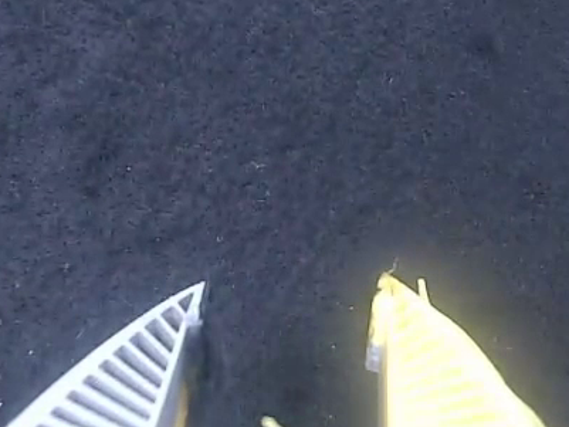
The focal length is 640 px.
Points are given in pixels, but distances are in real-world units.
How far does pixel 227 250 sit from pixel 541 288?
0.311ft

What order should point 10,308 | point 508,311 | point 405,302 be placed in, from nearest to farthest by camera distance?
point 405,302
point 10,308
point 508,311

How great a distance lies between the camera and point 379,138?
205 millimetres

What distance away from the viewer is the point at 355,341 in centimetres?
17.5

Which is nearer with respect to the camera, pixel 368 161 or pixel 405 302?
pixel 405 302

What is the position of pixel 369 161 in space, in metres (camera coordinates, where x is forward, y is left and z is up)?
(0.201, -0.026, 0.016)

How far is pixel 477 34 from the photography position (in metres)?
0.234

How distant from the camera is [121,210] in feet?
0.582

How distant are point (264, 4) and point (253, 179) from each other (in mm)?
68

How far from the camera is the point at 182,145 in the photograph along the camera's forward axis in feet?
0.623

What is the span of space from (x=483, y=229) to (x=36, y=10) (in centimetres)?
15.3

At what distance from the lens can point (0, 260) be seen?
16.5cm

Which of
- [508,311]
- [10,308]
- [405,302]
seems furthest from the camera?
[508,311]

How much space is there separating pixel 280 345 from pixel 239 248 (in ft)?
0.095

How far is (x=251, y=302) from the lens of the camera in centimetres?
17.4

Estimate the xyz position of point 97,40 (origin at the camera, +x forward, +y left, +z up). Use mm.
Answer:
(200, 58, 53)

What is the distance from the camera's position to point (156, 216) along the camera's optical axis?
0.179m

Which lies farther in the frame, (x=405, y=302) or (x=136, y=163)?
(x=136, y=163)

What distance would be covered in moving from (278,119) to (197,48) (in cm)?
3.5

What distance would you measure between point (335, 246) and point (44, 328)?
8.1 centimetres

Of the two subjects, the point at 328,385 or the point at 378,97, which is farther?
the point at 378,97

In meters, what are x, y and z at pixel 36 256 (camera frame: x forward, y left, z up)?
(0.167, 0.064, -0.011)

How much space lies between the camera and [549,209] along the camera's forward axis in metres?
0.207
